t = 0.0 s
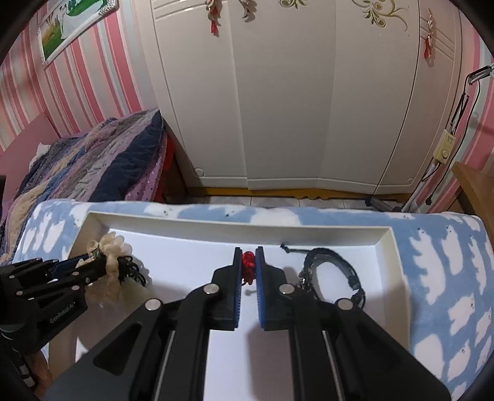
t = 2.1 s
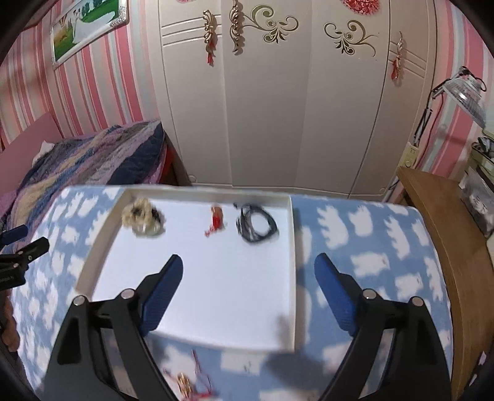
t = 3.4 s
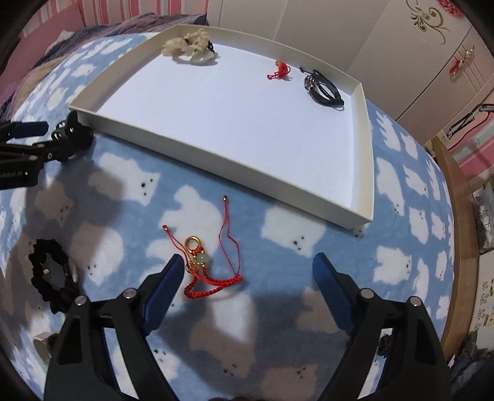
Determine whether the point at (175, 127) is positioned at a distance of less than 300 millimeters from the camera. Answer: yes
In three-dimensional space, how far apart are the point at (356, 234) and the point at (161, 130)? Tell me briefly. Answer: Roughly 220 millimeters in a straight line.
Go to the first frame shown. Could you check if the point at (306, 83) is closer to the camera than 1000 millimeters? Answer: yes
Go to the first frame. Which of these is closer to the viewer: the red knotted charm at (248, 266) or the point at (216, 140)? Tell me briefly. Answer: The red knotted charm at (248, 266).
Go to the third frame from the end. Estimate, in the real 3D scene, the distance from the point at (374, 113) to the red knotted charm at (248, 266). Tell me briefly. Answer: Estimated: 916 millimeters.
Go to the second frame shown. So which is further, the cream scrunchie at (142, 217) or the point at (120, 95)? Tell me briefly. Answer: Farther: the point at (120, 95)
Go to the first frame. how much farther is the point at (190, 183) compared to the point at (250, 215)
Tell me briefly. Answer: Close to 957 millimeters.
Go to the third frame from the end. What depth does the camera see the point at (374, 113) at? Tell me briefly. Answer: Depth: 655 millimeters.
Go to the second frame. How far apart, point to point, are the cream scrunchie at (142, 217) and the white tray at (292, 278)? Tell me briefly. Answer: About 264 millimeters apart.
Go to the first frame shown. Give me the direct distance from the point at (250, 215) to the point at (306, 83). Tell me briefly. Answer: Around 703 millimeters, point to point.
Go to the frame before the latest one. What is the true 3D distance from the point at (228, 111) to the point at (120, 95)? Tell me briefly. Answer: approx 1359 millimeters
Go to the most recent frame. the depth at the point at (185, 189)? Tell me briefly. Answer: Approximately 151 millimeters.
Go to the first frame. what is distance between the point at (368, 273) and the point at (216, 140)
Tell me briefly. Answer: About 889 millimeters, straight-line.
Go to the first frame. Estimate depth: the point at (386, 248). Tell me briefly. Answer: Somewhere near 138 millimeters.
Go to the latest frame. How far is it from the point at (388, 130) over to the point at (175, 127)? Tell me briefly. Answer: Best guess: 321 millimeters.
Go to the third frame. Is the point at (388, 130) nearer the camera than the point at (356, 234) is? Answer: no
